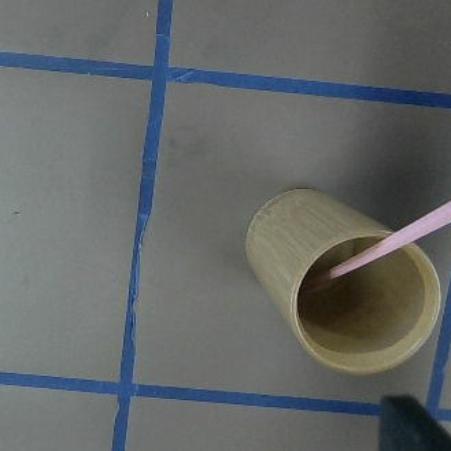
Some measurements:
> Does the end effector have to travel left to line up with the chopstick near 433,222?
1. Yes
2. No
2
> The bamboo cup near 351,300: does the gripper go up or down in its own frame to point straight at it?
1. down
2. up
1
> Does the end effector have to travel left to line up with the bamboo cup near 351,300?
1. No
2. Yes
1
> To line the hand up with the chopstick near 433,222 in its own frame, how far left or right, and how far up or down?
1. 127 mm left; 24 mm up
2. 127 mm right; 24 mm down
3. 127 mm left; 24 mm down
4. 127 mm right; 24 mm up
4
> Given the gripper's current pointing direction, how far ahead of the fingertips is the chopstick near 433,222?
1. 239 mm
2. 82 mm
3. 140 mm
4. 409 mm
3
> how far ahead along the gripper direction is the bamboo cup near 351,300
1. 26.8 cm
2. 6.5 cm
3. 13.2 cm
1
